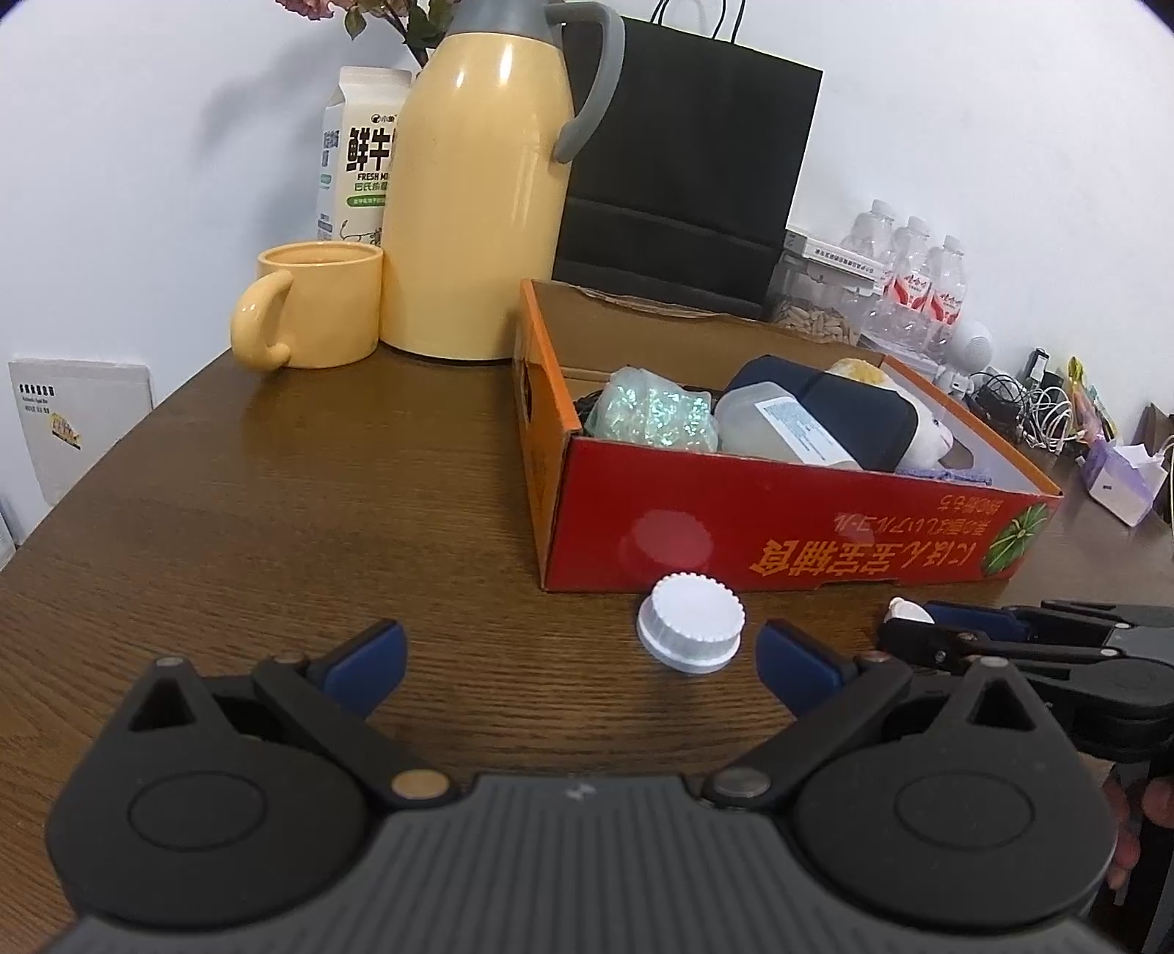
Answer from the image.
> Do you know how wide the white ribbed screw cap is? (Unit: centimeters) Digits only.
4.0
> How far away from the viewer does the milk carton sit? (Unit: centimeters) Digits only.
37.2
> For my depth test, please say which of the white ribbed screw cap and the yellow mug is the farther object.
yellow mug
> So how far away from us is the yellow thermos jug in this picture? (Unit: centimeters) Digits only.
33.1
